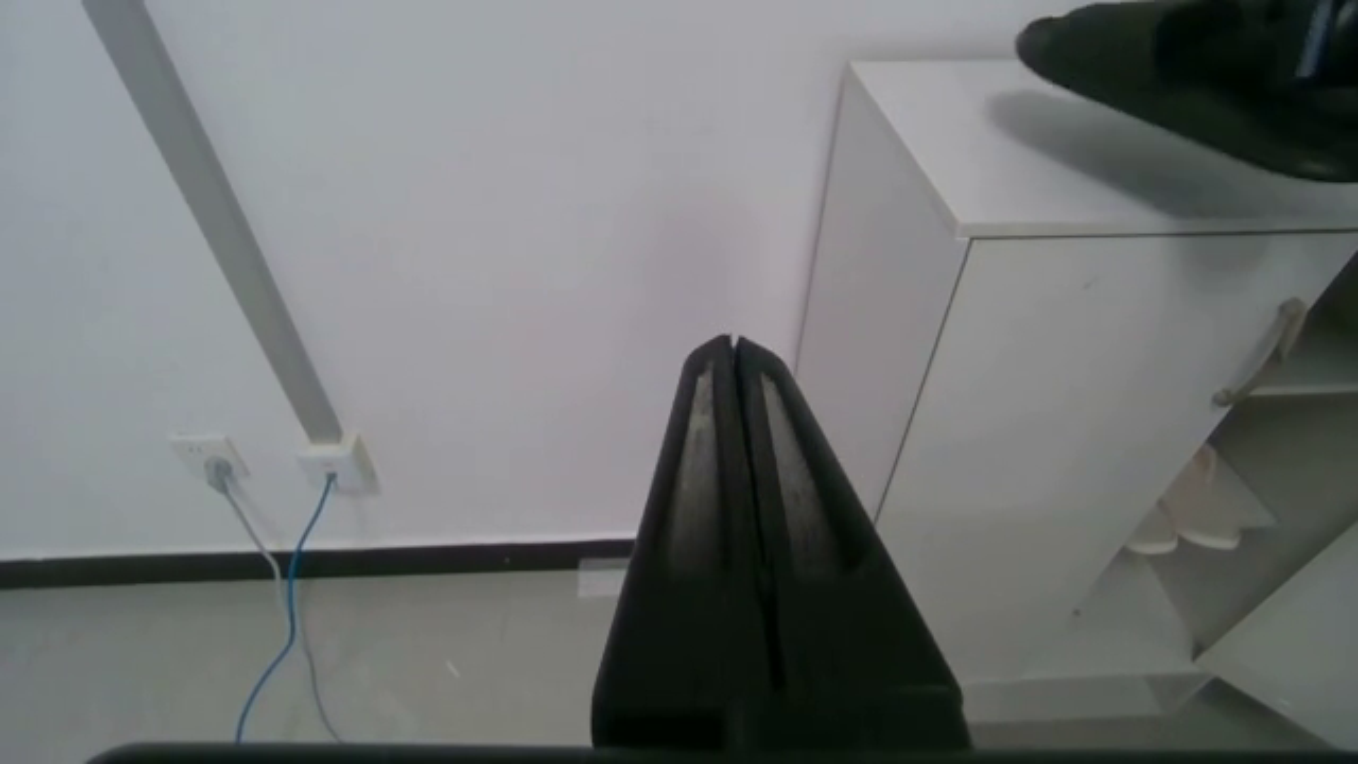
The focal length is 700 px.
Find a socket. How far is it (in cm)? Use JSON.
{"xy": [327, 457], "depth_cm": 84.1}
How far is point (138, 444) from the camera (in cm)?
85.1
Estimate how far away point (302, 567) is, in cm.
103.7
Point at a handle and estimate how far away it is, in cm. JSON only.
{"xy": [1289, 321], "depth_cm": 43.8}
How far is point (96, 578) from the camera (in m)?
1.026
